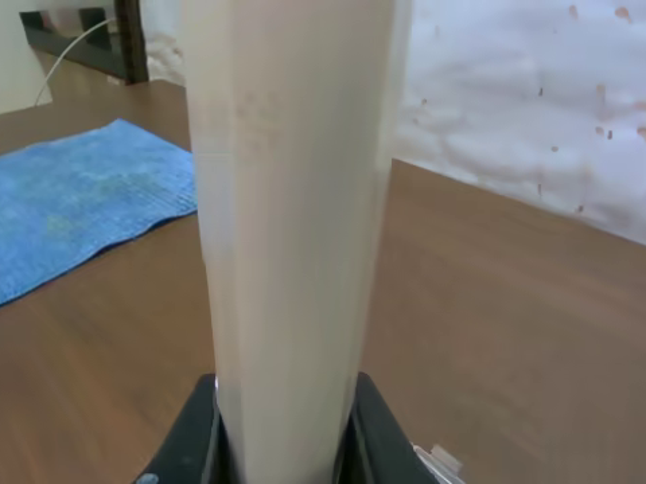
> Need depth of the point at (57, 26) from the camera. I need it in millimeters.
About 1175 mm.
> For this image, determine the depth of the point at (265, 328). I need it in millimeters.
About 60 mm.
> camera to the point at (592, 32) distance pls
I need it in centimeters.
About 39.6 cm.
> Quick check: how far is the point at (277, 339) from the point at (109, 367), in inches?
About 10.5 in.
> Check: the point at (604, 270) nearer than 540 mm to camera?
Yes.
